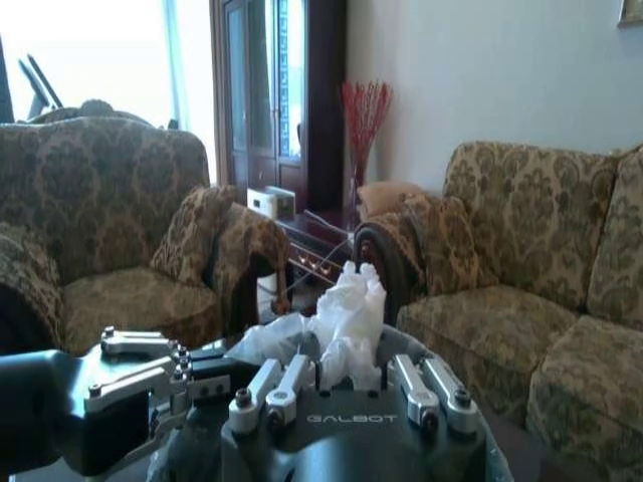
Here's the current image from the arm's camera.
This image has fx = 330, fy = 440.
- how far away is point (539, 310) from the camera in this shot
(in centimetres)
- Looks like 138.7 cm.
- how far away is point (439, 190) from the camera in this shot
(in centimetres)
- Looks like 224.1 cm.
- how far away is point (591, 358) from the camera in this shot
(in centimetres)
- Looks like 107.6 cm.
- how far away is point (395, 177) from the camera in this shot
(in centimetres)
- Looks like 255.5 cm.
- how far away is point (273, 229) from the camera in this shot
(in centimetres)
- Looks like 153.1 cm.
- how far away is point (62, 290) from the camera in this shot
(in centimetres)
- Looks like 138.7 cm.
